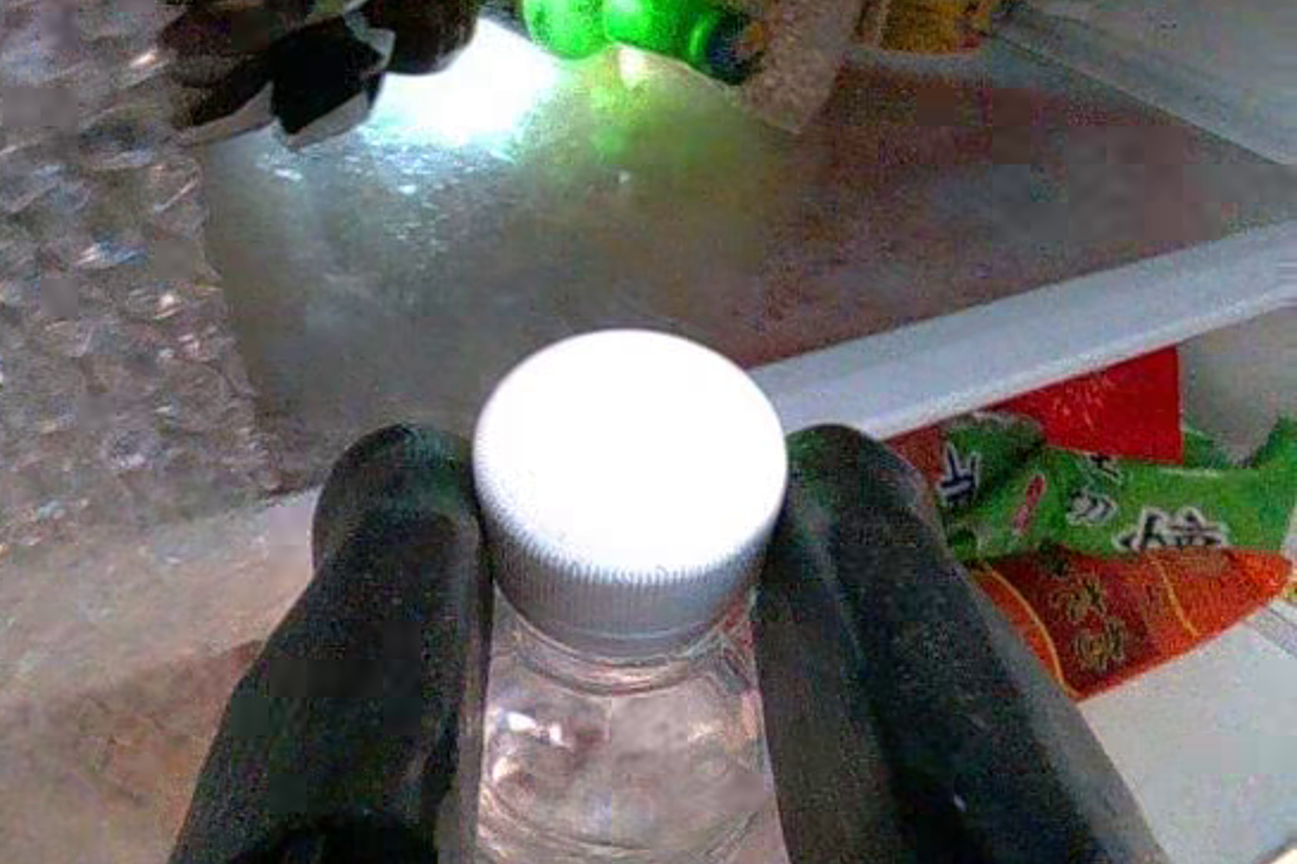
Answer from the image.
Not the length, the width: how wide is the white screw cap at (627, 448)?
Probably around 1.0 in.

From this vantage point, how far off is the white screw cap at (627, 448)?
Depth: 3.4 in.

